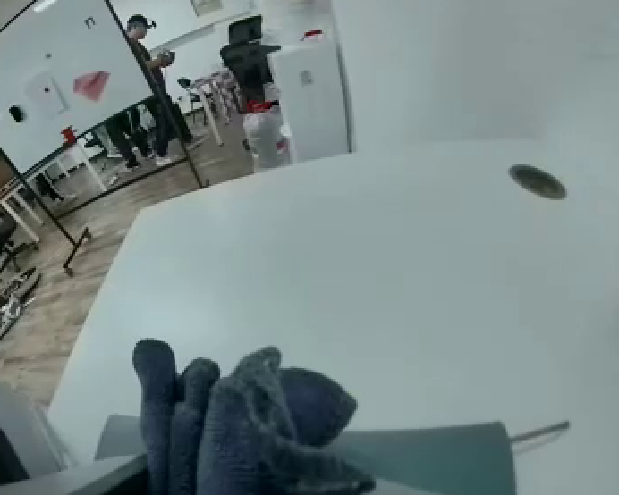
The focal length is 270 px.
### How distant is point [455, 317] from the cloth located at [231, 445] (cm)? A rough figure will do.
Looks like 16 cm.

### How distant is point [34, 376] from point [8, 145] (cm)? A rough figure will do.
Looks like 158 cm.

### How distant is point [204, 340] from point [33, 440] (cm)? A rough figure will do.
Looks like 13 cm.

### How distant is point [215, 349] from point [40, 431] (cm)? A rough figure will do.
Looks like 12 cm.

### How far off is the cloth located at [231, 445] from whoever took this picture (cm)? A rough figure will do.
6 cm.

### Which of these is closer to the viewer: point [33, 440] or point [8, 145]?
Point [33, 440] is closest.

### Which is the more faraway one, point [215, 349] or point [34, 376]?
That would be point [34, 376].

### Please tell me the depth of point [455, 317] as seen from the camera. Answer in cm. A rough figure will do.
That's 17 cm.

